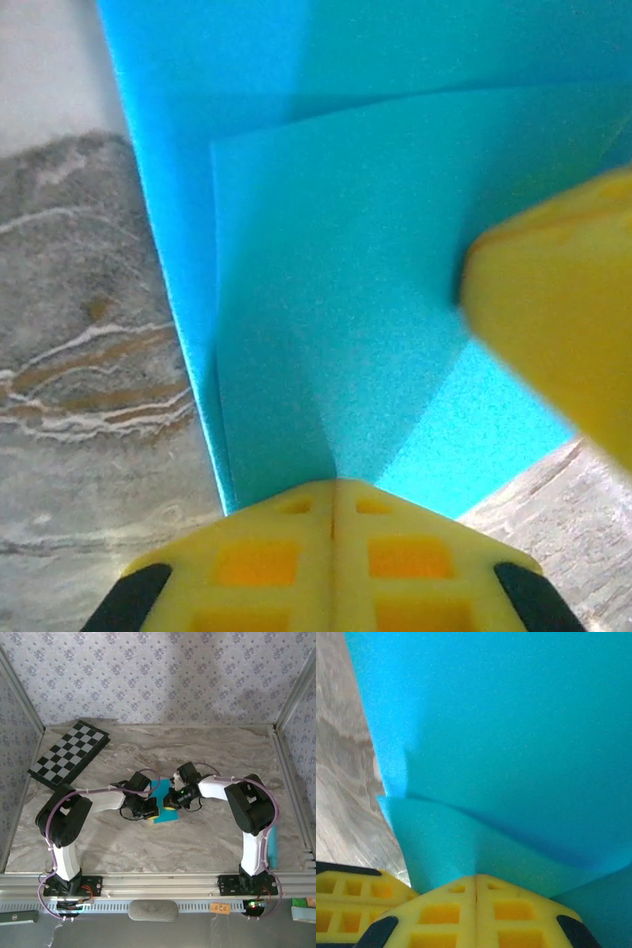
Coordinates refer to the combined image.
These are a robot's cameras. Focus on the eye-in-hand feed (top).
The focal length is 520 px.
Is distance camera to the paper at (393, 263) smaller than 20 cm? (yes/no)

yes

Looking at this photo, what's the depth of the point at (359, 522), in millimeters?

73 mm

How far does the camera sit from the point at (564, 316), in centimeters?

7.1 cm

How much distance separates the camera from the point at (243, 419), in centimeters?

7.4 cm

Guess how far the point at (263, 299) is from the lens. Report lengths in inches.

2.7 in

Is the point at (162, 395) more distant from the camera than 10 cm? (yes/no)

no

